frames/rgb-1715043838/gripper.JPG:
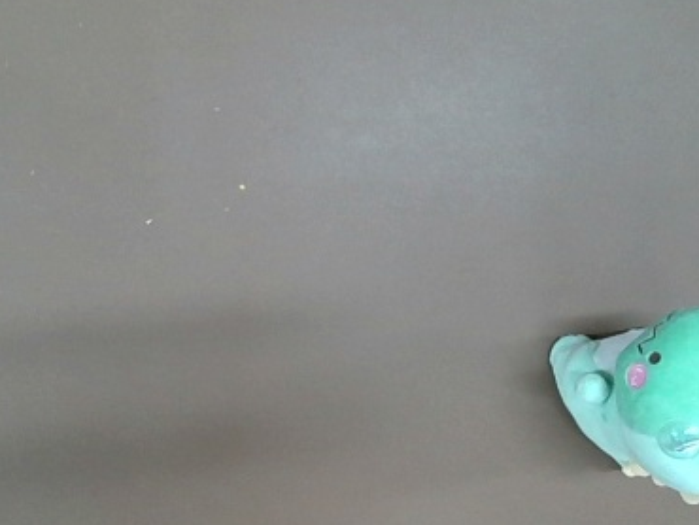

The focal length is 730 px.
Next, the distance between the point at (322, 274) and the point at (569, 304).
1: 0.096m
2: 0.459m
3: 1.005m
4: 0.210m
4
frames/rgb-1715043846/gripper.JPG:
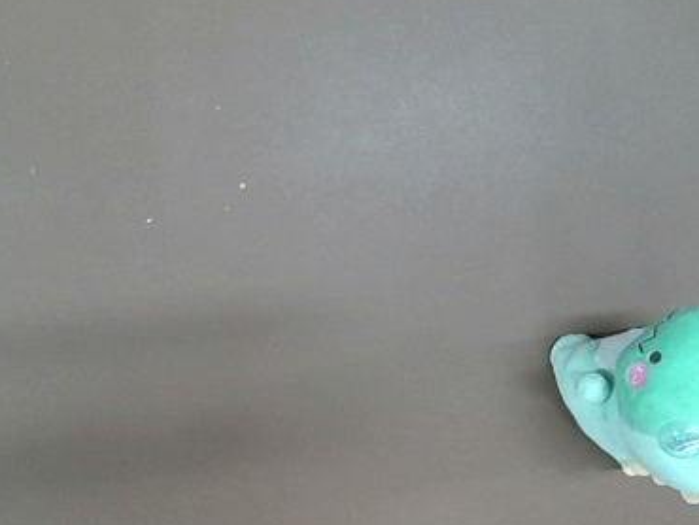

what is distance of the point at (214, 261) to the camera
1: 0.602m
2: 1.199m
1
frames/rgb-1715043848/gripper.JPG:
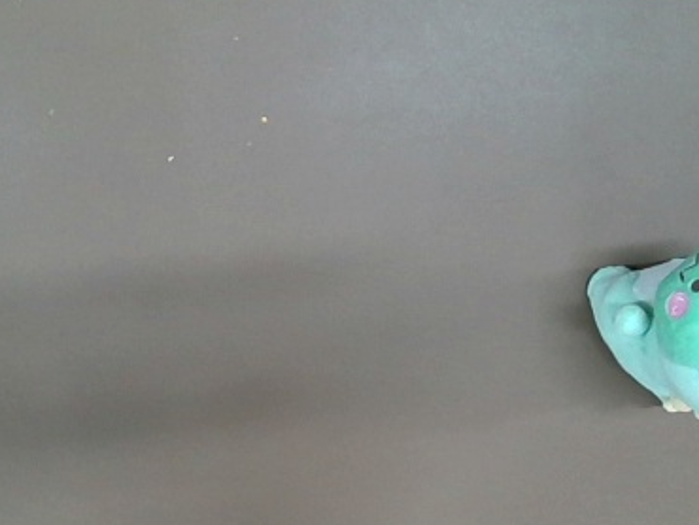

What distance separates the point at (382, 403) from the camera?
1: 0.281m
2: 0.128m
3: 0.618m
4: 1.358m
3
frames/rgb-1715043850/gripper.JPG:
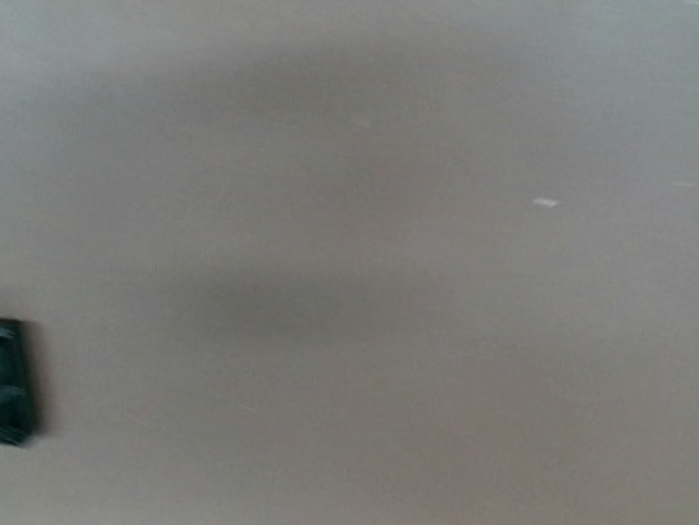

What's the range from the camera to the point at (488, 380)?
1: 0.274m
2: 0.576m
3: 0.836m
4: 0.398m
4
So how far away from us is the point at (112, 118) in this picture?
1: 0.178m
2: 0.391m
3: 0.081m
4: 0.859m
2
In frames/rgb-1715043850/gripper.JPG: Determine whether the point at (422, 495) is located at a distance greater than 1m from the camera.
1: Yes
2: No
2
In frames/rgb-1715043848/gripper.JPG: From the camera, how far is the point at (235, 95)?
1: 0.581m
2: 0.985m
1
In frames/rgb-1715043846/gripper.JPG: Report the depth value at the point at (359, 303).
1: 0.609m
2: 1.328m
1
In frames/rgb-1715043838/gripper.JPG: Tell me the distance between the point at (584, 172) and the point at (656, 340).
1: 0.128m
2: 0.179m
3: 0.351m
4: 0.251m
2
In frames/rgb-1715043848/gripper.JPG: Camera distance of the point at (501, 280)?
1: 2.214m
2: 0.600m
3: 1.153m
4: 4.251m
2
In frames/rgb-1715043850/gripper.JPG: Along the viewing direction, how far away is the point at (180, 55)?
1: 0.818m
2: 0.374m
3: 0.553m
2
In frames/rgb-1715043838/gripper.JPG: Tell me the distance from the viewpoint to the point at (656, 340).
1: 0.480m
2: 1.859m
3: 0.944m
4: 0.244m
1
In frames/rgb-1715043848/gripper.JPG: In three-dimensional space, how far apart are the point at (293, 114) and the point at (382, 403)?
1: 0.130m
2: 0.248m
2
